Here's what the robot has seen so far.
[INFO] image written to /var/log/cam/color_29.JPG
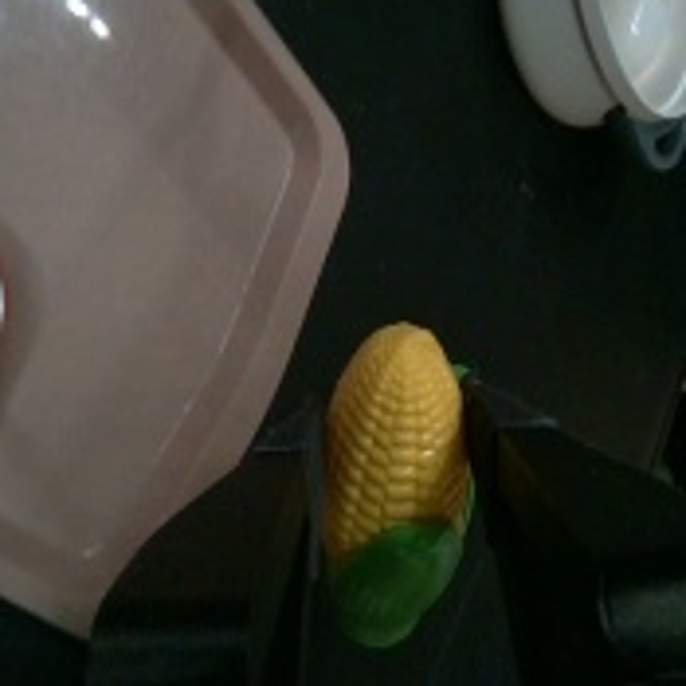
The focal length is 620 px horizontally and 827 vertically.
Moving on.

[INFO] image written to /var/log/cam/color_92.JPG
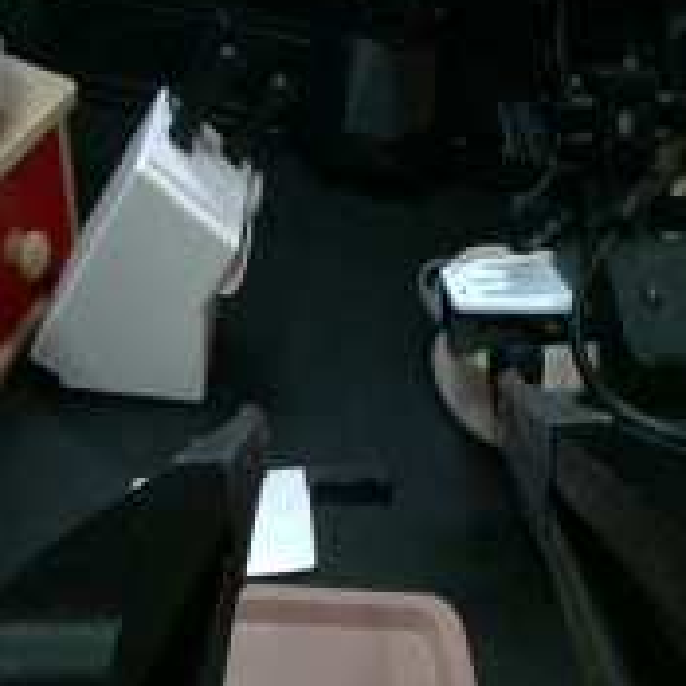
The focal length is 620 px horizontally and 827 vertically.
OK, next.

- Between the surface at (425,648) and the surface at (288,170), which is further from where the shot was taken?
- The surface at (288,170) is the more distant one.
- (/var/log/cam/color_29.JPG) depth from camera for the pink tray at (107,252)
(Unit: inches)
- 8.5 in or so.
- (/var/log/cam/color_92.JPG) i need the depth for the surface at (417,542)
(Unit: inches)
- 16.2 in, roughly.
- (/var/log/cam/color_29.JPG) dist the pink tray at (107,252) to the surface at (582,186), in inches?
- Roughly 10.8 in.
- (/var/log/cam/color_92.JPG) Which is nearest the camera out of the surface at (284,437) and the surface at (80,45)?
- The surface at (284,437), by the look of it.
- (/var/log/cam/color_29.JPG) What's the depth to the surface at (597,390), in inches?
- Approximately 14.9 in.
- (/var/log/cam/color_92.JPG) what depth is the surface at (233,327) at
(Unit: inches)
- About 19.5 in.
